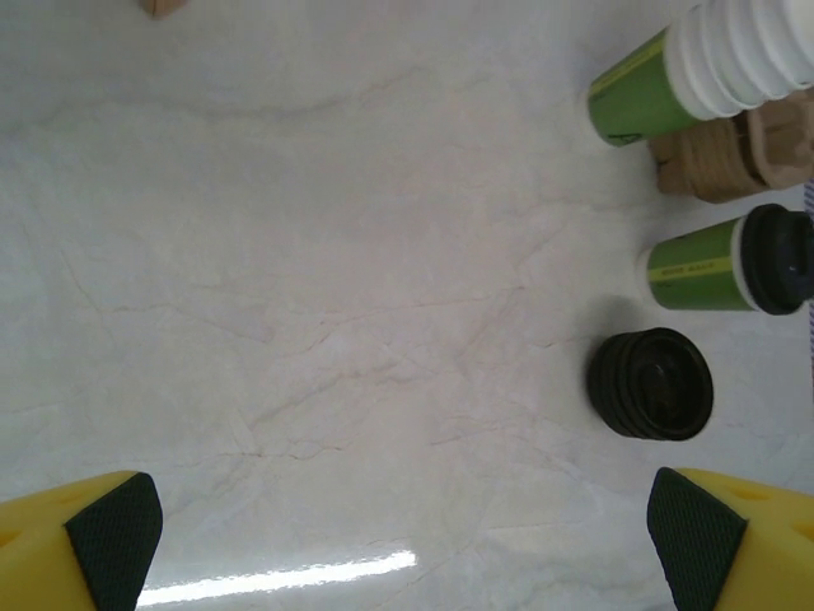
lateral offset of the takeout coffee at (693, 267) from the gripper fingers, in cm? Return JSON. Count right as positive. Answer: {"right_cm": 24.8}
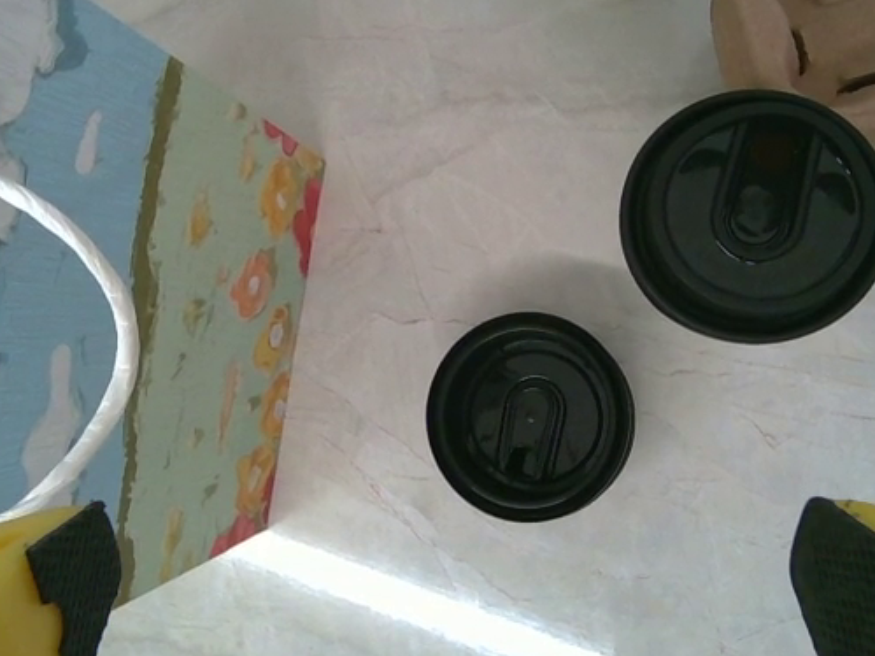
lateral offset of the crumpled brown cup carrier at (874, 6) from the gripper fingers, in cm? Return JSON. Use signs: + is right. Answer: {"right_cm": 18.3}
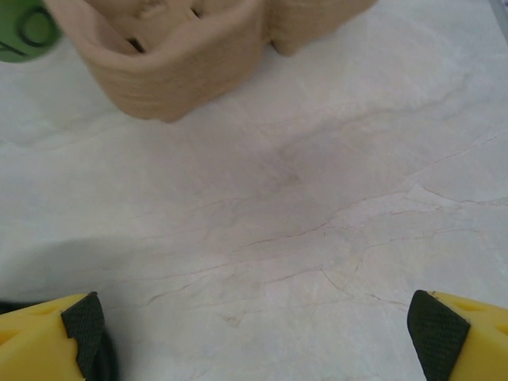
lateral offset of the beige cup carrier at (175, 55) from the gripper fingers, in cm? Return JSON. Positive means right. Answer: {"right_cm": -3.7}
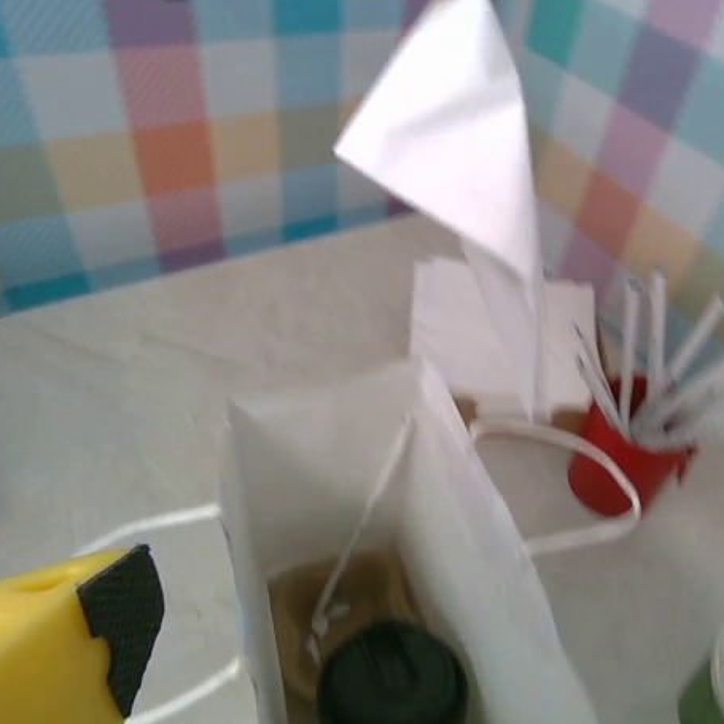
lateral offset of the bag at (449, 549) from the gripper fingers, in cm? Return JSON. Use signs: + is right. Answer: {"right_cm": -0.7}
